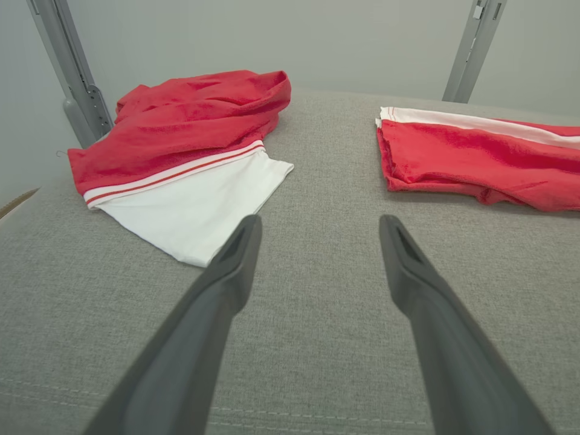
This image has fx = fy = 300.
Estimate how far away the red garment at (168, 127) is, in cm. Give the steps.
Actual size ≈ 22.6 cm
Edges: (69, 159), (290, 90)
Size in pixels = √((290 − 69)² + (159 − 90)²) = 232 px
Depth = focal length × actual size / size in pixels = 300 × 22.6 / 232 = 29.2 cm
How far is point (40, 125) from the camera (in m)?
0.621
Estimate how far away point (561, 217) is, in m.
0.263
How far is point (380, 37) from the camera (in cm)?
71.8
